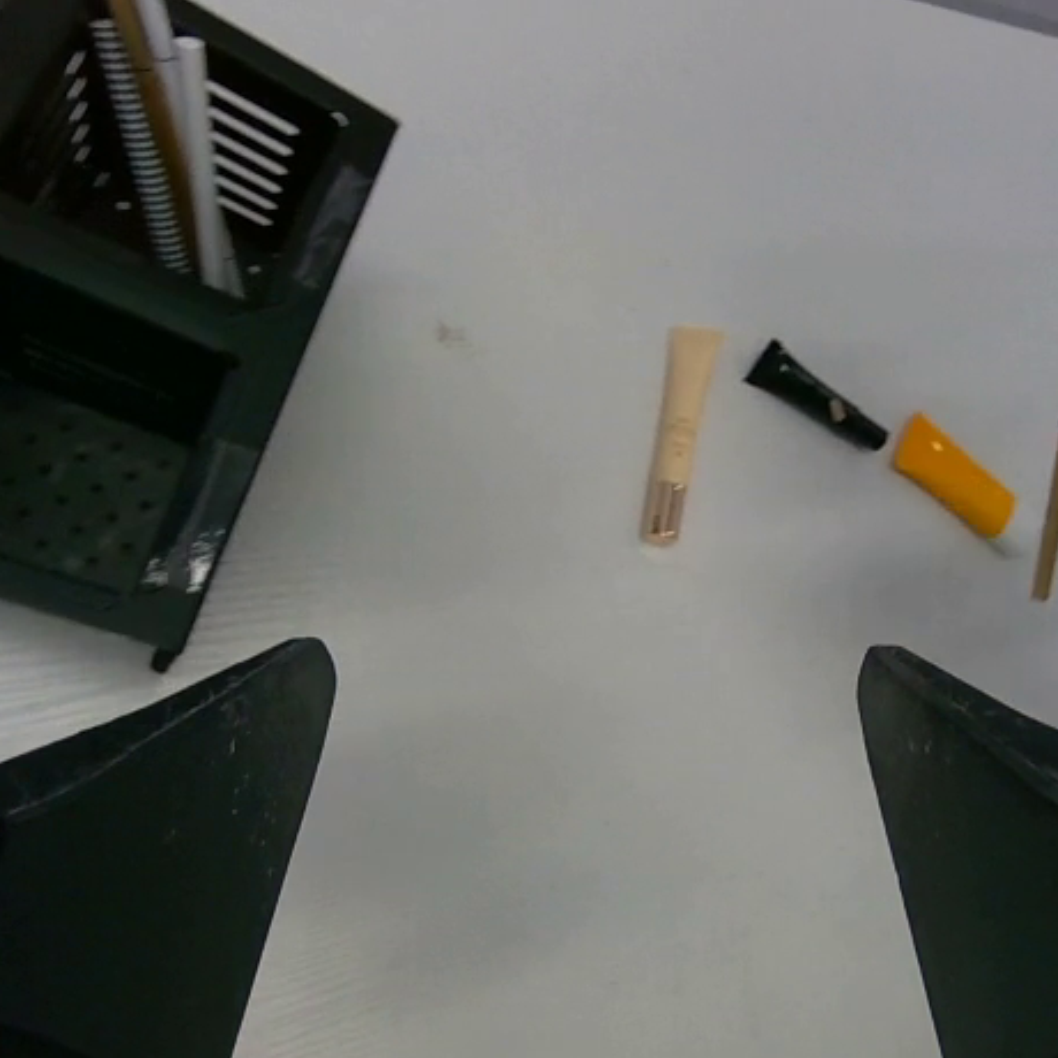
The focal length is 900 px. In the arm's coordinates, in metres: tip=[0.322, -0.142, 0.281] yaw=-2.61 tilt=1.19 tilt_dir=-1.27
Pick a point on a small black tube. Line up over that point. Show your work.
Small black tube: at (815, 396)
Where the gripper would land: (302, 730)
Gap right in the picture ~ 0.261 m
Gap up in the picture ~ 0.197 m
Picture right, in the arm's axes = (cos(yaw), sin(yaw)) = (cos(-2.61), sin(-2.61)) = (-0.862, -0.507)
Picture up, in the arm's axes = (-sin(yaw), cos(yaw)) = (0.507, -0.862)
Move = gap right * picture right + gap up * picture up = 0.261 * (-0.862, -0.507) + 0.197 * (0.507, -0.862) = (-0.125, -0.302) m
Goal = tip + move = (0.322, -0.142) + (-0.125, -0.302) = (0.197, -0.444) m
Distance to move = sqrt((-0.125)**2 + (-0.302)**2) = 0.327 m
Lined up before the move (within 0.02 m)? 0.327 >= 0.02, so no
